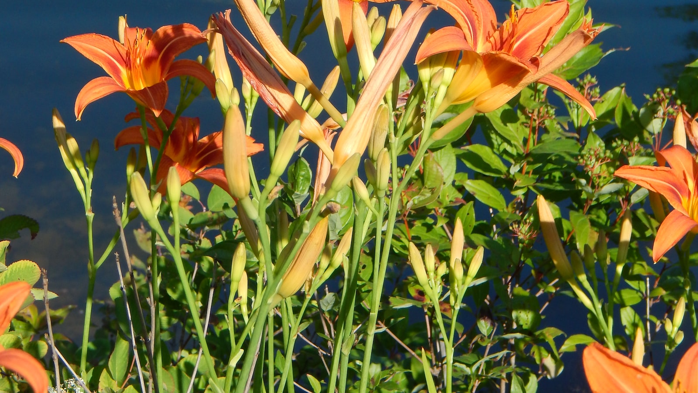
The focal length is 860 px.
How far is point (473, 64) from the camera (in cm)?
62.9
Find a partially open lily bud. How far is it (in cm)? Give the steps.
Position in the image: (235, 154)
Edge pixels: (232, 106), (239, 198)
Apparent span = sqrt((239 - 232)^2 + (198 - 106)^2) = 92 px
Real span: about 5.9 cm
Depth = focal length * real span / apparent span = 860 * 5.9 / 92 = 55.2 cm
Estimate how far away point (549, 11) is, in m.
0.661
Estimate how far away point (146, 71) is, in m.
0.759
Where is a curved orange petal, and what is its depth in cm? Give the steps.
Position in the image: (618, 373)
Edge pixels: (582, 360), (669, 391)
Apparent span = sqrt((669 - 582)^2 + (391 - 360)^2) = 92 px
Real span: about 6.1 cm
Depth = focal length * real span / apparent span = 860 * 6.1 / 92 = 57.0 cm
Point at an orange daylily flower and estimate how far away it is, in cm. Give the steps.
Position in the image: (140, 63)
Edge pixels: (80, 90), (204, 41)
Apparent span = sqrt((204 - 80)^2 + (90 - 41)^2) = 133 px
Real span: about 11.5 cm
Depth = focal length * real span / apparent span = 860 * 11.5 / 133 = 74.4 cm
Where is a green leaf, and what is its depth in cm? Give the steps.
Position in the image: (119, 360)
Edge pixels: (117, 384), (120, 334)
Apparent span = sqrt((120 - 117)^2 + (384 - 334)^2) = 50 px
Real span: about 5.0 cm
Depth = focal length * real span / apparent span = 860 * 5.0 / 50 = 86.0 cm
